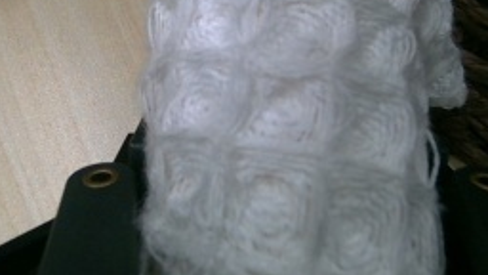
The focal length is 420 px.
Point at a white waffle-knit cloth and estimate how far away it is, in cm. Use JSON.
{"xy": [290, 86], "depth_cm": 6.4}
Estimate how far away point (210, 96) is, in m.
0.066
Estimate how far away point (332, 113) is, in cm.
6.3
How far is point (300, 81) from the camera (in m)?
0.064
